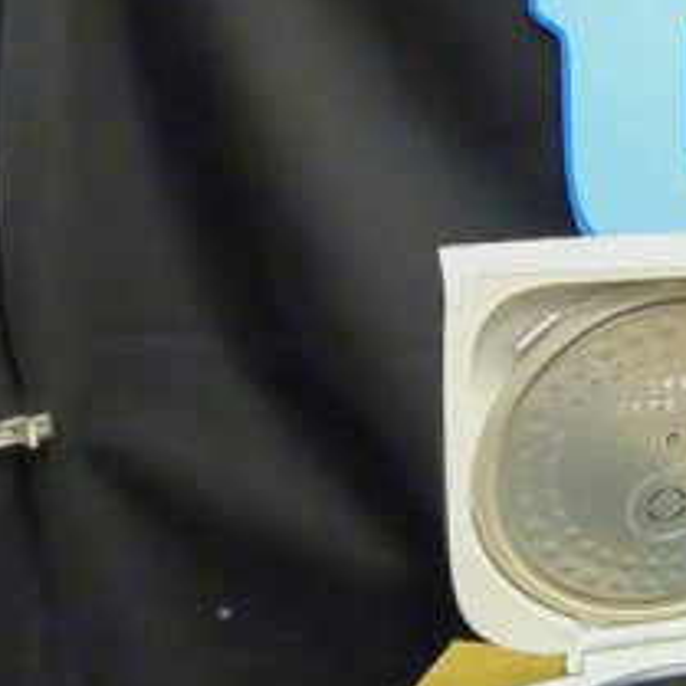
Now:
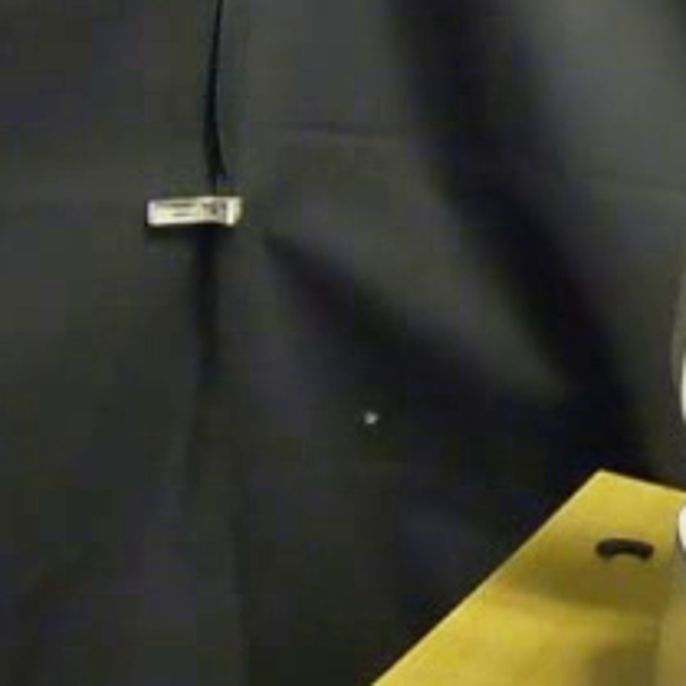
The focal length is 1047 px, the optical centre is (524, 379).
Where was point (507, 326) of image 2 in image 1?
[337, 510]
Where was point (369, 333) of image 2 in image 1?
[204, 523]
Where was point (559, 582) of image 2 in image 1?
out of view
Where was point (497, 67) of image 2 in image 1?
[277, 239]
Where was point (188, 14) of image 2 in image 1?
out of view
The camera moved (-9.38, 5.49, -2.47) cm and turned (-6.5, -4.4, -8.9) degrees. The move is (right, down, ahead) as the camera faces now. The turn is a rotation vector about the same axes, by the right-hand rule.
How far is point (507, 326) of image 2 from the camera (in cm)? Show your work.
In image 1: (337, 510)
Lens distortion: too large to triangulate
Depth ≈ 100.5 cm
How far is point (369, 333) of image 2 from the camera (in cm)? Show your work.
In image 1: (204, 523)
Lens distortion: too large to triangulate
Depth ≈ 103.3 cm
